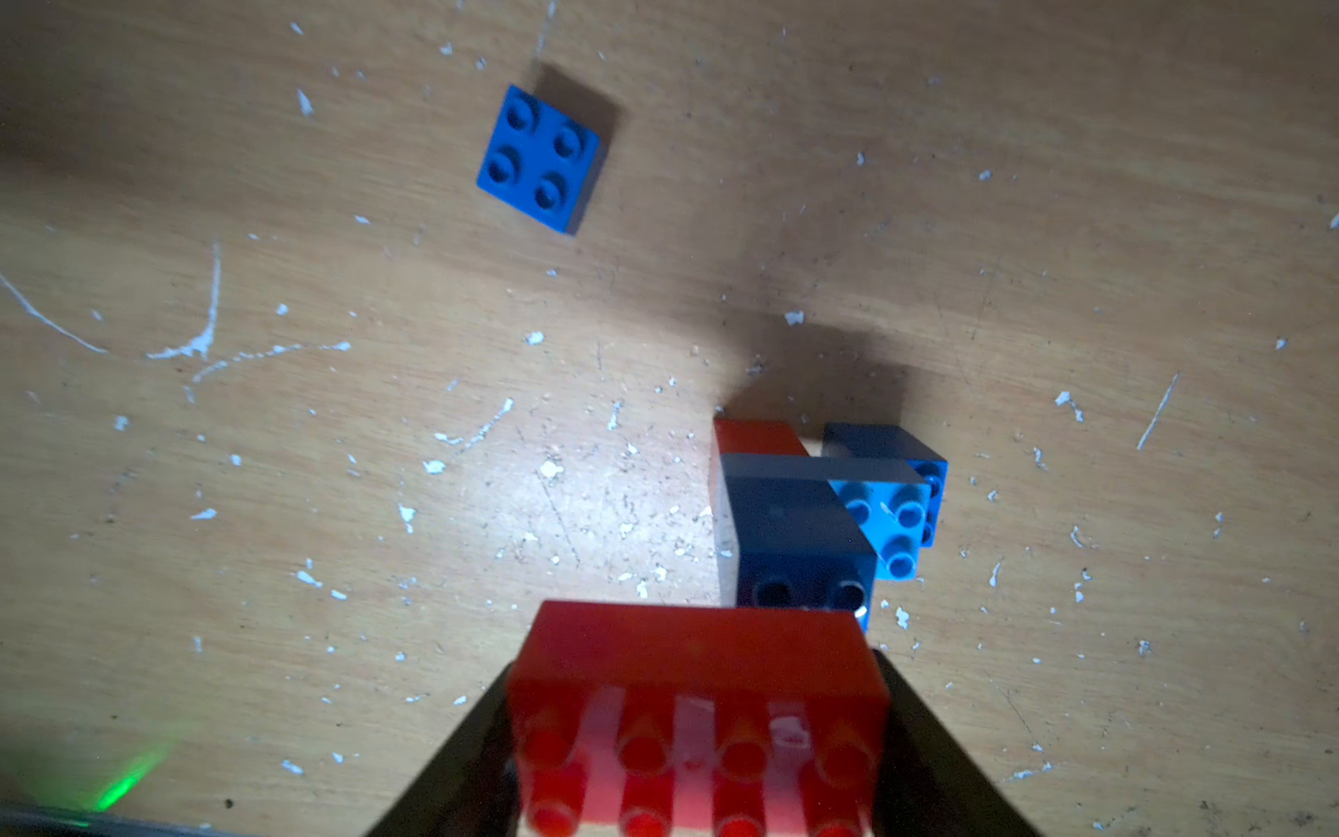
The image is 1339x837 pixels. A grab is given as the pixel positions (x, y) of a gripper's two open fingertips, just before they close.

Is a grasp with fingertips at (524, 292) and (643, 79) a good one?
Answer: Yes

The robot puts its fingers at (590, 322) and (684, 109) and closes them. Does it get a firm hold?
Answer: No

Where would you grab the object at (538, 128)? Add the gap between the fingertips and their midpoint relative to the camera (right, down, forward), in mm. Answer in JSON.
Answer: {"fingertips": [[475, 128], [619, 210]], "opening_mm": 55, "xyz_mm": [-45, -81, 166]}

